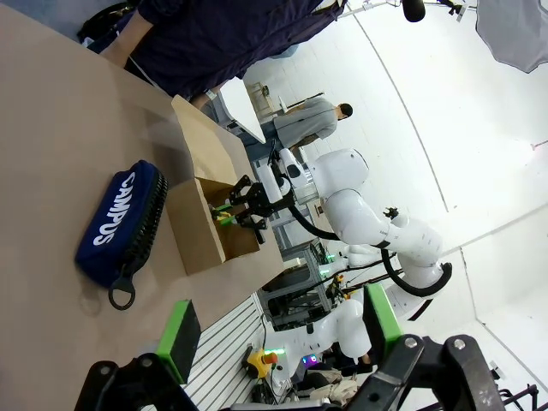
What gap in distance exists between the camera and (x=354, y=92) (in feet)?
13.30

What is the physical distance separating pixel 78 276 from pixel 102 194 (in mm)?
149

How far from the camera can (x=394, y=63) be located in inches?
151.20

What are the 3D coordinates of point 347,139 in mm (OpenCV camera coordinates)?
(997, -963, 4116)

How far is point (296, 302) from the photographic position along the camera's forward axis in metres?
2.80

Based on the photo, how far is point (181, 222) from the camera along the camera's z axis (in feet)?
2.00

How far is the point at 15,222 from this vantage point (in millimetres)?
275

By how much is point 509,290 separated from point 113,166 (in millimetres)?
4828

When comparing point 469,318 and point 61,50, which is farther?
point 469,318

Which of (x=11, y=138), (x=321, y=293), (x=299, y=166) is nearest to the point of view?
(x=11, y=138)

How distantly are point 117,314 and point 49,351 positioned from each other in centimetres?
13.6

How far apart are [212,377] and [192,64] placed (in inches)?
33.06

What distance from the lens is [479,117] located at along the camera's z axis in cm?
348.8

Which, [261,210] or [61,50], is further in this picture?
[261,210]

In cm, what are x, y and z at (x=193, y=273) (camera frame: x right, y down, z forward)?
(-16.4, 12.8, 60.4)

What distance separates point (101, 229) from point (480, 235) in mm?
4426

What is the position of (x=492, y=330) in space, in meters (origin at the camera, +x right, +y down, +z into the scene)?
(2.785, 1.542, 3.057)

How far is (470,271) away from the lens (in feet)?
11.99

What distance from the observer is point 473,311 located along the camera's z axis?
362.2 centimetres

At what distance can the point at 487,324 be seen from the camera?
3309 mm

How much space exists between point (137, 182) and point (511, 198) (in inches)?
178.69

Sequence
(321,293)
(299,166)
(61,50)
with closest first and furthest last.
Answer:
(61,50)
(299,166)
(321,293)
